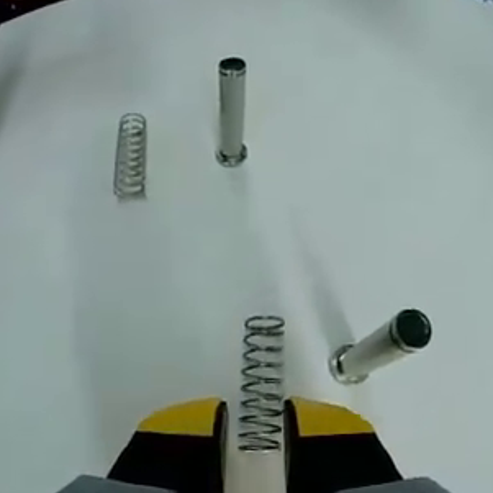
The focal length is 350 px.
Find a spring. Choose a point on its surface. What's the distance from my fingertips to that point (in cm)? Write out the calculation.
Where the fingertips would meet: at (252, 410), depth ≈ 12.5 cm
Spring: at (259, 429), depth ≈ 11.7 cm
Ahead = object depth − fingertip depth = 11.7 − 12.5 = -0.8 cm
Right of the fingertips ≈ 0.3 cm
Down from the fingertips ≈ 0.5 cm
Distance = √(ahead² + right² + down²) = √((-0.8)² + 0.3² + 0.5²) = 1.0 cm
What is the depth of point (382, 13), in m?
0.300
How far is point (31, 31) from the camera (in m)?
0.281
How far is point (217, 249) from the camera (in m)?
0.154
